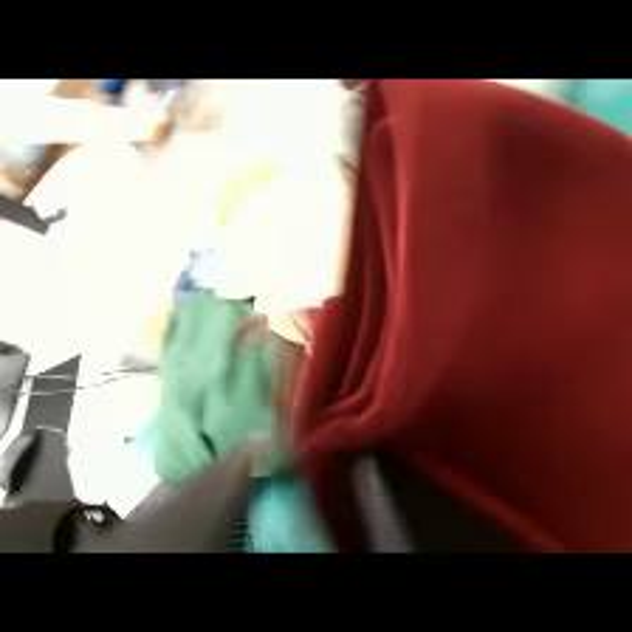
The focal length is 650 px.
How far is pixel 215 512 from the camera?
4.72 inches

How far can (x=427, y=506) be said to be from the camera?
0.392ft

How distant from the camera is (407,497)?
124 millimetres

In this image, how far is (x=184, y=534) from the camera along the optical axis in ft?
0.363
